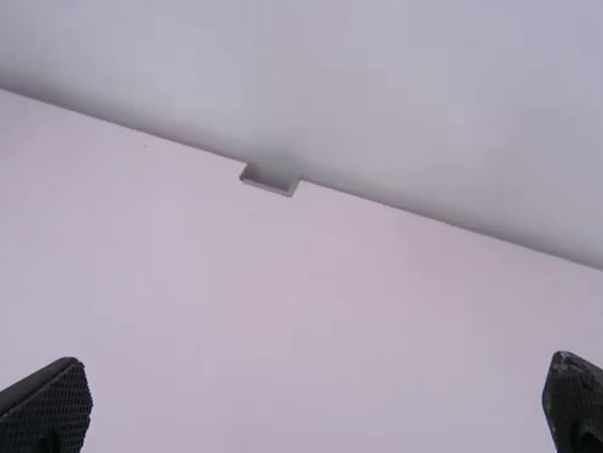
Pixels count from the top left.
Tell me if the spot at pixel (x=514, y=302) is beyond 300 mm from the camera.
yes

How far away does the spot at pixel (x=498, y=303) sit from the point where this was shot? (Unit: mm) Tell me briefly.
Depth: 463 mm.

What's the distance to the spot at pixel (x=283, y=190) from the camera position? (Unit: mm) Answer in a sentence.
It's roughly 587 mm from the lens.

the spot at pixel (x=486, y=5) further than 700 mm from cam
no

